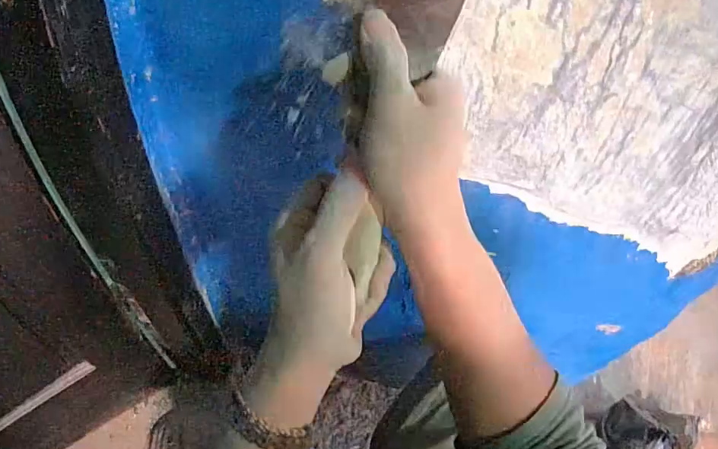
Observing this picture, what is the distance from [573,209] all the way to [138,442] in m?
0.779

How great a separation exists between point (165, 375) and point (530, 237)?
0.626m

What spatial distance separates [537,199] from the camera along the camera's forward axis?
0.371m

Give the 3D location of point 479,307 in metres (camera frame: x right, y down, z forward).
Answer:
(0.066, 0.045, 0.250)

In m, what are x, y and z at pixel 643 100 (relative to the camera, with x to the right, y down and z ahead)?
(0.189, -0.089, 0.267)

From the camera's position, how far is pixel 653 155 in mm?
299

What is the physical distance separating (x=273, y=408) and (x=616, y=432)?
0.708 metres

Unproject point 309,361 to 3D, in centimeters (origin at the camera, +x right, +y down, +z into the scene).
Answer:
(-2.9, 7.5, 25.3)

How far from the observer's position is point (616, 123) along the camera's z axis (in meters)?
0.291

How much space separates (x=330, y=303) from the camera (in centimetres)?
25.2

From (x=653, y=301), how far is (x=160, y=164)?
1.769 ft

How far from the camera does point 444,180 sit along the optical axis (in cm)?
24.0

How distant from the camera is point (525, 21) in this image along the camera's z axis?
0.838ft

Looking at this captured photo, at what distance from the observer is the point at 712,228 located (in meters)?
0.331

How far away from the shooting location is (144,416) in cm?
71.8

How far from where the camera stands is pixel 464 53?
0.935 feet
